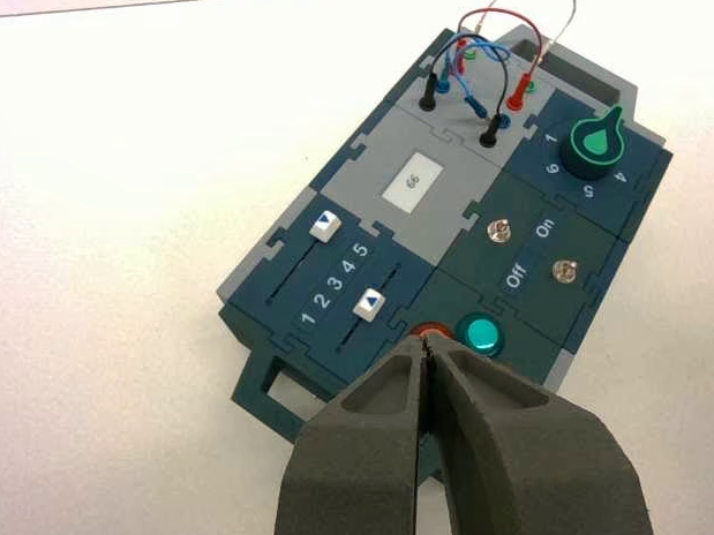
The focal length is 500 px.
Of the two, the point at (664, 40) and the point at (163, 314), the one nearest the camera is the point at (163, 314).
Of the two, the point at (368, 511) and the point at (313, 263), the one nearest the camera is the point at (368, 511).
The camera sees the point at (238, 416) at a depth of 0.387 m.
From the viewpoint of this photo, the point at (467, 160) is 0.377 m away.
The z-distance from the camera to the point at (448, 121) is 0.389 m.
